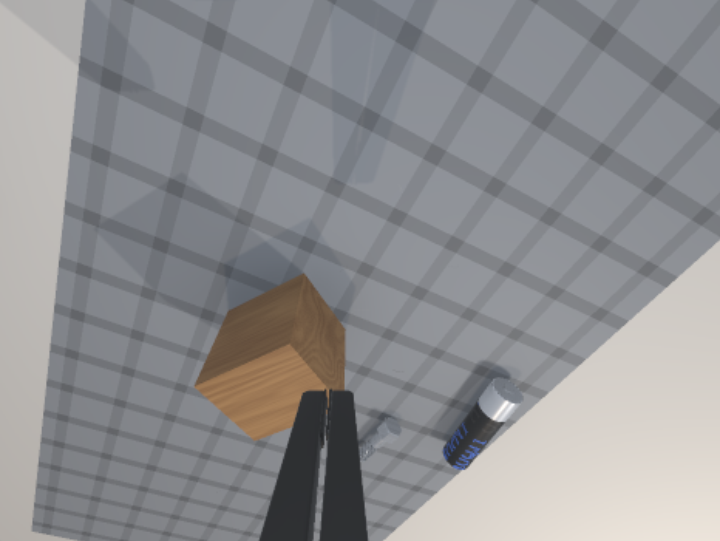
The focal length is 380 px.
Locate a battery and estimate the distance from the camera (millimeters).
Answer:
(482, 422), 216 millimeters

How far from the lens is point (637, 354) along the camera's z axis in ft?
0.699

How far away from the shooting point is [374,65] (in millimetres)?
138

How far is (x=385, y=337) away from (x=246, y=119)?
123 mm

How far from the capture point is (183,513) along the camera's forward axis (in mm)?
293

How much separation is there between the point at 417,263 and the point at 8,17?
175 mm

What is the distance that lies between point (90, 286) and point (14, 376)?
9.0 centimetres

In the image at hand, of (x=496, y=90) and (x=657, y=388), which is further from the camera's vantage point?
(x=657, y=388)

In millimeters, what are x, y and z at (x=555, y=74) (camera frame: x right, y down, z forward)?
(70, -70, 141)

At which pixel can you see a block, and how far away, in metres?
(274, 357), 0.142 metres

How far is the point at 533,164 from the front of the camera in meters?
0.157

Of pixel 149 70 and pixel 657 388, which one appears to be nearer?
pixel 149 70

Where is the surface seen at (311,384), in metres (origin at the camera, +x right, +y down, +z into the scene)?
(-0.019, 0.045, 0.150)

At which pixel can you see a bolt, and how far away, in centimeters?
(385,433), 22.7 centimeters

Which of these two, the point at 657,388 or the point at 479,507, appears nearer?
the point at 657,388

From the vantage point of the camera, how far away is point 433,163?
15.6 centimetres

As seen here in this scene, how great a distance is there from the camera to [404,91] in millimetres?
143

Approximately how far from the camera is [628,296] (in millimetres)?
192

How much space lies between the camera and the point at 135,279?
0.182 metres

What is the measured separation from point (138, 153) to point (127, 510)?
0.287 m
